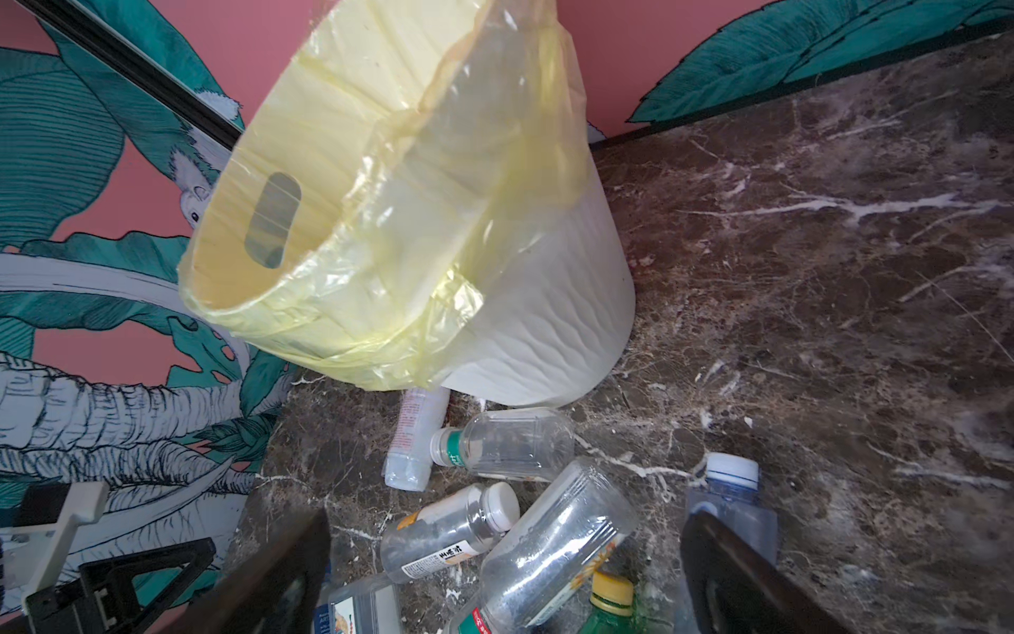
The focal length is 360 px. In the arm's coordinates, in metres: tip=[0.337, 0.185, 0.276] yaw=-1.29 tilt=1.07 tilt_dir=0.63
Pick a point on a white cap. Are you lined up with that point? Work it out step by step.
White cap: at (734, 469)
Spot straight below the gripper: (673, 538)
Offset right in the image ≈ 0.056 m
Offset up in the image ≈ 0.040 m
Image right, in the arm's axes = (cos(yaw), sin(yaw)) = (cos(-1.29), sin(-1.29)) = (0.277, -0.961)
Image up, in the arm's axes = (-sin(yaw), cos(yaw)) = (0.961, 0.277)
Move = offset right × image right + offset up × image up = 0.056 × (0.277, -0.961) + 0.040 × (0.961, 0.277) = (0.054, -0.043) m
New position = tip + move = (0.337, 0.185) + (0.054, -0.043) = (0.391, 0.142) m
Length of the move = √(0.054² + (-0.043)²) = 0.069 m
Lined up (within 0.02 m)? 0.069 ≥ 0.02, so no
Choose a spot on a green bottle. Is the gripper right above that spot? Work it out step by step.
Green bottle: at (607, 613)
Spot straight below the gripper: (673, 538)
Offset right in the image ≈ -0.047 m
Offset up in the image ≈ -0.045 m
Image right, in the arm's axes = (cos(yaw), sin(yaw)) = (cos(-1.29), sin(-1.29)) = (0.277, -0.961)
Image up, in the arm's axes = (-sin(yaw), cos(yaw)) = (0.961, 0.277)
Move = offset right × image right + offset up × image up = -0.047 × (0.277, -0.961) + (-0.045) × (0.961, 0.277) = (-0.056, 0.033) m
New position = tip + move = (0.337, 0.185) + (-0.056, 0.033) = (0.281, 0.218) m
Length of the move = √((-0.056)² + 0.033²) = 0.065 m
Lined up (within 0.02 m)? 0.065 ≥ 0.02, so no
